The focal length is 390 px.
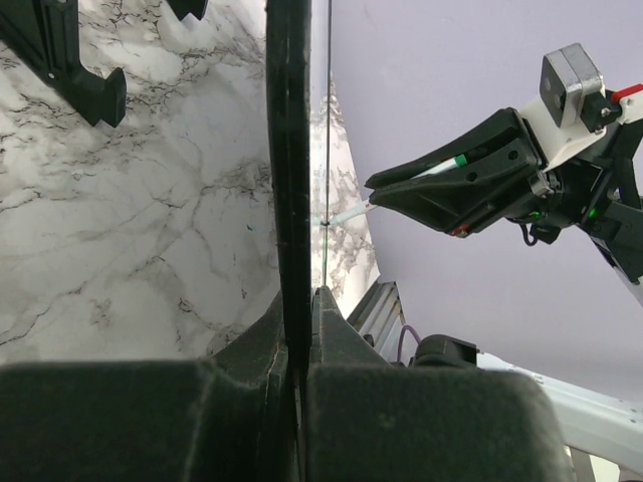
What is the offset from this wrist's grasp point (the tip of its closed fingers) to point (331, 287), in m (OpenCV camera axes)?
(0.015, 0.034, 0.346)

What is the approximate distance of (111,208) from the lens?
0.222 meters

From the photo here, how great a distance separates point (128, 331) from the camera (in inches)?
8.57

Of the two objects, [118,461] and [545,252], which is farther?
[545,252]

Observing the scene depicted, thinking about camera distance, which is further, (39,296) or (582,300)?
(582,300)

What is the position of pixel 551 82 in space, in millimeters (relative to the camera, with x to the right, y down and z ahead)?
(160, -115, 275)

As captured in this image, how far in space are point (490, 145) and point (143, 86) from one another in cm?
25.8

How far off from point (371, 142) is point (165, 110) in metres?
0.494

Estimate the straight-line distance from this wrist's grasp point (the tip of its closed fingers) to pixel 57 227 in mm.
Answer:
134

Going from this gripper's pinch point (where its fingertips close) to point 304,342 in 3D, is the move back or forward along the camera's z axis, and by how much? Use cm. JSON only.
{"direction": "back", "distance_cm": 6.0}

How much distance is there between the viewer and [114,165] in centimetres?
22.8

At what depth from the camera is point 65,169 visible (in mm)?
200

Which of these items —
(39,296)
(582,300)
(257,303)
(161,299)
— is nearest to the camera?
(39,296)

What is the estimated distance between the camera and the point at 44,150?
0.192m

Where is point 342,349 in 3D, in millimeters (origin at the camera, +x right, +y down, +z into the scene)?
(4, 23, 86)

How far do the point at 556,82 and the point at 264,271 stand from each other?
0.886 feet

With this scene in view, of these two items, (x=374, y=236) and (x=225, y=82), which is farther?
(x=374, y=236)

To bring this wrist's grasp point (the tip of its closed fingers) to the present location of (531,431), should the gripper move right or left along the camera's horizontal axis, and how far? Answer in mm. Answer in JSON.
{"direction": "right", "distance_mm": 23}

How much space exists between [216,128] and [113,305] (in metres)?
0.179

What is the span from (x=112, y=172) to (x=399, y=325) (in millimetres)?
638

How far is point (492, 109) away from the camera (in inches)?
25.28

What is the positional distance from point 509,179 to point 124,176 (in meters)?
0.268

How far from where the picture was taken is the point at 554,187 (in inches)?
12.72

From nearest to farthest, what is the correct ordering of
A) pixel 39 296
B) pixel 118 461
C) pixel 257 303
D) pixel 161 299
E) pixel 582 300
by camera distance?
pixel 118 461, pixel 39 296, pixel 161 299, pixel 257 303, pixel 582 300

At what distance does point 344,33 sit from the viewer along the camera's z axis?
69.3cm

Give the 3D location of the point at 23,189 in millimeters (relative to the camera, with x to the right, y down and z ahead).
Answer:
(-139, -26, 180)

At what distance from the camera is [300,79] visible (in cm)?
6.1
